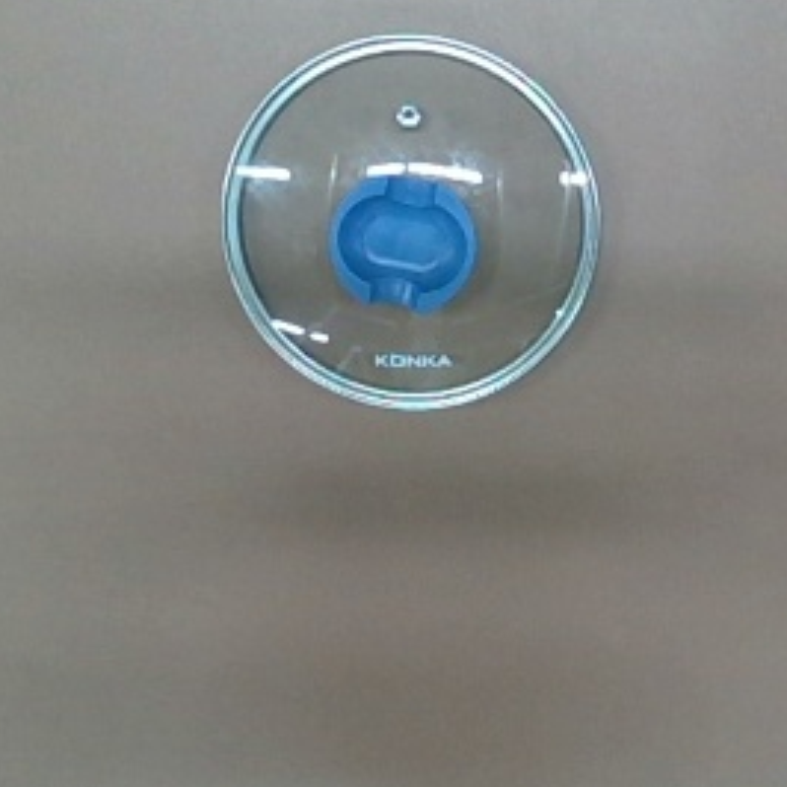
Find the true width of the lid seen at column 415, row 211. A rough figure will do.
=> 0.17 m
